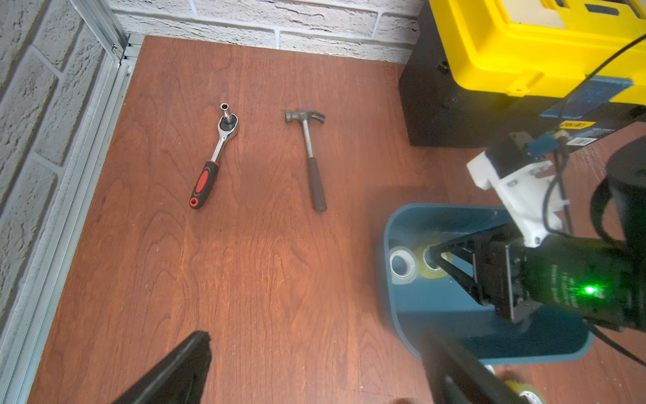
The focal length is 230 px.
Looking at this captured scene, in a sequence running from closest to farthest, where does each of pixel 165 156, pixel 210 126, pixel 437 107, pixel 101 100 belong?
pixel 437 107 < pixel 165 156 < pixel 210 126 < pixel 101 100

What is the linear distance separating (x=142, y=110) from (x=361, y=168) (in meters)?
0.361

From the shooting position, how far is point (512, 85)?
0.260 m

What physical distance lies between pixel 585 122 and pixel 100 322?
69.4 cm

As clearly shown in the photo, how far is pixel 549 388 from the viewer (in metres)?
0.296

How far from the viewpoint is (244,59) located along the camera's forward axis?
42.1 cm

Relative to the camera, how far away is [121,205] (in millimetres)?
308

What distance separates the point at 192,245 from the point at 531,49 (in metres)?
0.441

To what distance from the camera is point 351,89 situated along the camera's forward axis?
1.404 feet

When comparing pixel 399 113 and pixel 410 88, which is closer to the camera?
pixel 410 88

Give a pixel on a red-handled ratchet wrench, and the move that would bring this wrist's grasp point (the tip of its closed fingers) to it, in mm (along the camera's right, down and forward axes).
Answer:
(212, 164), offset (-151, -108, 229)

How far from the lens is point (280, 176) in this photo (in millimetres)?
348

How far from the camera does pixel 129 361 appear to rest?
25.3 centimetres

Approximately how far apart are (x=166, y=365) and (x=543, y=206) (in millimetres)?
284

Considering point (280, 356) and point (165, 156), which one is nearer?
point (280, 356)

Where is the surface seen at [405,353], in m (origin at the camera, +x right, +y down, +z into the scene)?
(0.111, 0.174, 0.288)

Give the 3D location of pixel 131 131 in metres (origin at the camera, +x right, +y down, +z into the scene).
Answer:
(-0.286, -0.109, 0.346)

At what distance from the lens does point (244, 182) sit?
1.108ft
